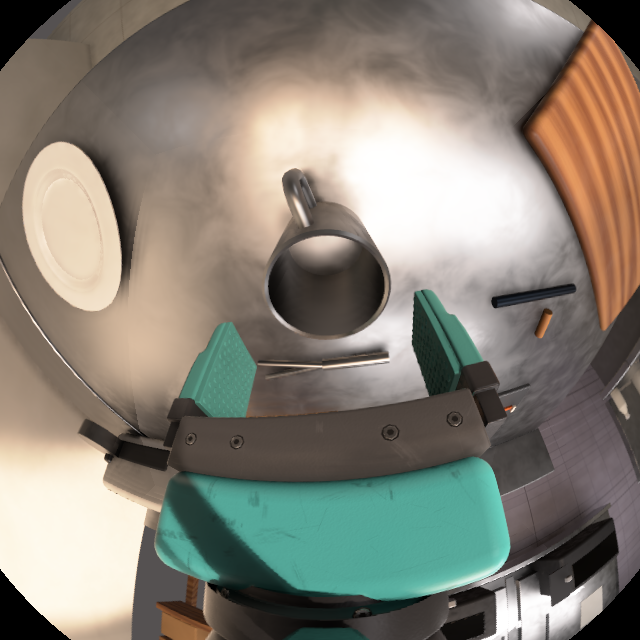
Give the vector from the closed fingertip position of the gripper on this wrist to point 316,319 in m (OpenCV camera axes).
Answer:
(-0.006, -0.008, 0.062)

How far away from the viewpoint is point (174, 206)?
0.659 ft

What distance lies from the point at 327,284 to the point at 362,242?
0.10m

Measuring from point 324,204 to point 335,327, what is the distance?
0.10m

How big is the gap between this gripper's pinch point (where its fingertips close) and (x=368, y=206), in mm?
142

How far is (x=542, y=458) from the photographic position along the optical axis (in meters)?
0.53

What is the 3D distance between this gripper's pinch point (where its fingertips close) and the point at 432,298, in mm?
58

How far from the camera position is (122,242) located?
0.720ft

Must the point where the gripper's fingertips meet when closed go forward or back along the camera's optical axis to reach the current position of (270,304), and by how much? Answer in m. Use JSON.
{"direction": "forward", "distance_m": 0.031}

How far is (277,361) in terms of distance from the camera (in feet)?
1.09

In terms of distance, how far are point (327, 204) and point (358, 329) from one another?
10.7cm

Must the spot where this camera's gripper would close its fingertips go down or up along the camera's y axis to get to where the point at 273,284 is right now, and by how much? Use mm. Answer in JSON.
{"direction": "up", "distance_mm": 33}

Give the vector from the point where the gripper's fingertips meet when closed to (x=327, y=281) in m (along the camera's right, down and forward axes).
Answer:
(0.004, -0.045, 0.107)

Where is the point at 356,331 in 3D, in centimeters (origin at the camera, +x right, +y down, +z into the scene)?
(2.6, 0.8, 17.5)

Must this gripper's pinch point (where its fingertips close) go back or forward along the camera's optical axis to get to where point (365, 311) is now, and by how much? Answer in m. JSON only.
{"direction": "forward", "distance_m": 0.048}

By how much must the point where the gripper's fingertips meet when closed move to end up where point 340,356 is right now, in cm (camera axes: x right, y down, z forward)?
(2.5, 4.3, 20.2)

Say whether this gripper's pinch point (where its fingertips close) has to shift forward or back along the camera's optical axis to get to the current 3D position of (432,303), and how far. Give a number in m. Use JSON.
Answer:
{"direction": "back", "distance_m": 0.030}

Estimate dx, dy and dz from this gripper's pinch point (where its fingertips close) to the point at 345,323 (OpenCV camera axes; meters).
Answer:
(0.016, -0.005, 0.054)

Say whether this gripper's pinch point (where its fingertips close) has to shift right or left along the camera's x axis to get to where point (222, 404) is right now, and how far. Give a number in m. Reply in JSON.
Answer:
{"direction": "left", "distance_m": 0.048}

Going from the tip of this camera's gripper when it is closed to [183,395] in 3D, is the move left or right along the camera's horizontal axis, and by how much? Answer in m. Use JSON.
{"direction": "left", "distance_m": 0.061}
